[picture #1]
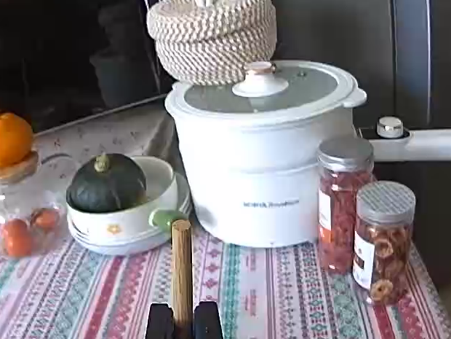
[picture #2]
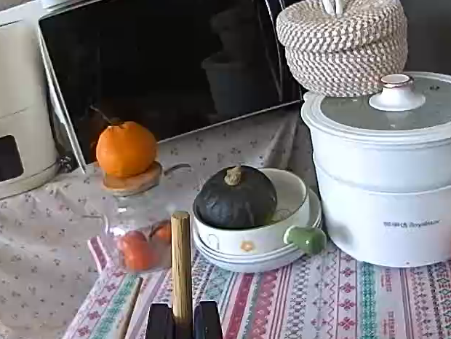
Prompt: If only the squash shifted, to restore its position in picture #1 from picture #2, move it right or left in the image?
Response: Left

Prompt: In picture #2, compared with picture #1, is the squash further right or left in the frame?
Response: Right

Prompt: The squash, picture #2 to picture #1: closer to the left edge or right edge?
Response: Left edge

